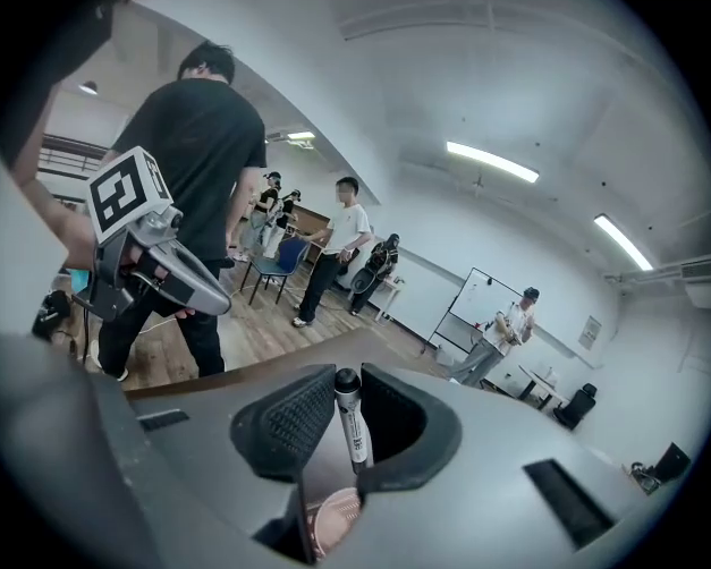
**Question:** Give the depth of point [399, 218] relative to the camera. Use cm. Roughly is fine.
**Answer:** Its depth is about 344 cm.

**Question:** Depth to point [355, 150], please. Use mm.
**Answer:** Roughly 2175 mm.

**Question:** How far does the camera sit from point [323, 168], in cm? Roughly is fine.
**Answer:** 434 cm or so.

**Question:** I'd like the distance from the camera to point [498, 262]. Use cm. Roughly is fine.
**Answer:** Looks like 256 cm.

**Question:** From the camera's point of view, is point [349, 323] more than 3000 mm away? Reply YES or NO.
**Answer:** NO.

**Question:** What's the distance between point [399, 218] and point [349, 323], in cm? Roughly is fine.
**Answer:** It's about 241 cm.

